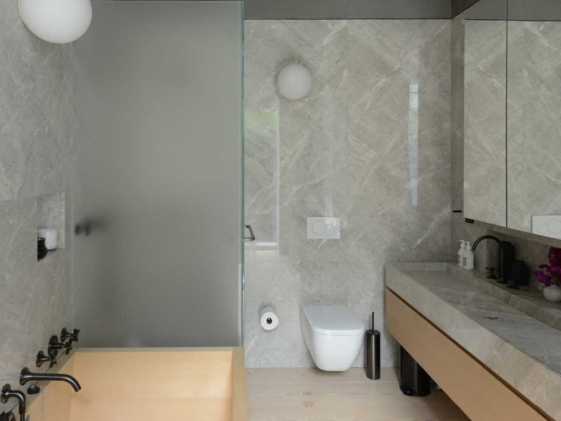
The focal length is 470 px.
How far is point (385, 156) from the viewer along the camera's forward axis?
3.12 m

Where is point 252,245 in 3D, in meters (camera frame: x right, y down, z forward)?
(-0.19, 0.22, 3.08)

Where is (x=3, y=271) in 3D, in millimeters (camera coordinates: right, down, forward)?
(-857, 185, 1386)

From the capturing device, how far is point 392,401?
111 inches

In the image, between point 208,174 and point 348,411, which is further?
point 348,411

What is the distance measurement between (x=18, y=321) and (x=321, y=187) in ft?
6.63

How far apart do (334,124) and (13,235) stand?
83.7 inches

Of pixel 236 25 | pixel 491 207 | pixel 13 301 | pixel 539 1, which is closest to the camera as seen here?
pixel 13 301

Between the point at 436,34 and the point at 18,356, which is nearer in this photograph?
the point at 18,356

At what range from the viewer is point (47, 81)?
5.33 feet

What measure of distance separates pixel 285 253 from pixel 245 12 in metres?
1.61

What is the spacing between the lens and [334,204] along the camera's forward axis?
10.2ft

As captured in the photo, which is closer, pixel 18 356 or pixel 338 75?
pixel 18 356

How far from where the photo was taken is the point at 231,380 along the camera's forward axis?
1922 millimetres

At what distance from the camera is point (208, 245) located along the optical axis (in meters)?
1.95

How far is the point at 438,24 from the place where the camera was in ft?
10.1

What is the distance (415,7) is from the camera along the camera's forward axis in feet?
10.0

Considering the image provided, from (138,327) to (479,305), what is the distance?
5.08 ft

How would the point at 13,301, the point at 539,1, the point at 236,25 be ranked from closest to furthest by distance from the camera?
the point at 13,301, the point at 236,25, the point at 539,1

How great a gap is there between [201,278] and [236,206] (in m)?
0.34

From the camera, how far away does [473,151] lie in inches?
111

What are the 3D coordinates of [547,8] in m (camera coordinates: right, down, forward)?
(1.19, -0.92, 2.14)

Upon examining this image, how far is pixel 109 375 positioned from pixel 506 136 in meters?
2.22
